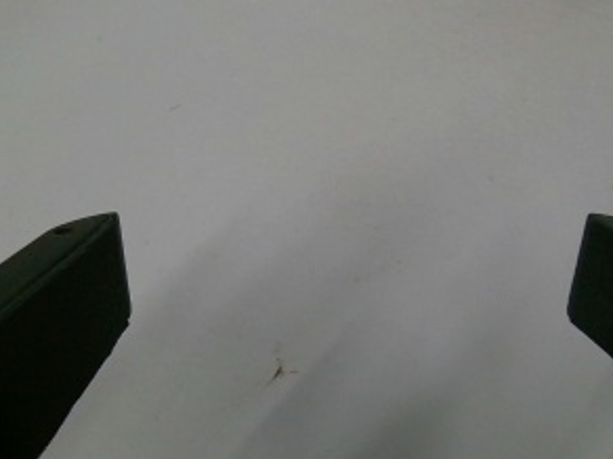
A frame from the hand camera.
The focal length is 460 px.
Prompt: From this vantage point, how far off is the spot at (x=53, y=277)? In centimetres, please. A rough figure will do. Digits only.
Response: 7

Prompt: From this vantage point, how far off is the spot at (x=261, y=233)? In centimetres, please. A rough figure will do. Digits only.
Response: 16

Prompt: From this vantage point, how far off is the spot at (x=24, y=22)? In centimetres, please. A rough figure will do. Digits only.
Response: 23

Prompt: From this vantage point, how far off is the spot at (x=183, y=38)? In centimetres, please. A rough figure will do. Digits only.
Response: 22

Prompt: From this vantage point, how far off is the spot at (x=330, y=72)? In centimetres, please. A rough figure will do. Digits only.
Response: 20

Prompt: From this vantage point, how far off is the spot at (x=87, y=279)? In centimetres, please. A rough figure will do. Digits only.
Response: 8

